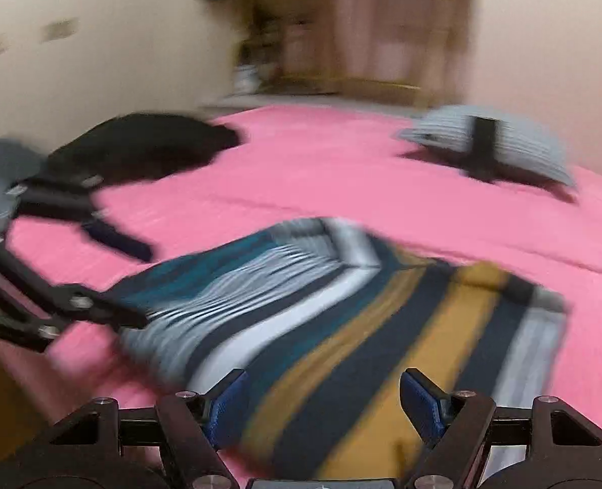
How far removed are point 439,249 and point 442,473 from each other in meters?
0.422

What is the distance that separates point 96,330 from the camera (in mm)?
294

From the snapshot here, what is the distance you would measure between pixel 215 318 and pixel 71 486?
0.225m

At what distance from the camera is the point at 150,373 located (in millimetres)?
248

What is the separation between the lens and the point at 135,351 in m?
0.253

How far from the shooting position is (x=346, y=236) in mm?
393

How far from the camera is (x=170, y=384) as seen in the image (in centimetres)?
23.1

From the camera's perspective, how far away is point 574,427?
6.5 centimetres

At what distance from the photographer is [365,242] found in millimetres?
385

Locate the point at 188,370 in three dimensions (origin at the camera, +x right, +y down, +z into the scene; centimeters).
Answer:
(-7.4, 8.0, 22.9)

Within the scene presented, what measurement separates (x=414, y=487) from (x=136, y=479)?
4.9 cm

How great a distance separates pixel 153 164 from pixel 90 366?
1.806 feet

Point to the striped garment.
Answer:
(323, 319)

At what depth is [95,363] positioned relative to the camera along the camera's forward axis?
0.859 ft

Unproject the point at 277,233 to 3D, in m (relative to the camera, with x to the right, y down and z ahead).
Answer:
(-0.025, -0.012, 0.404)
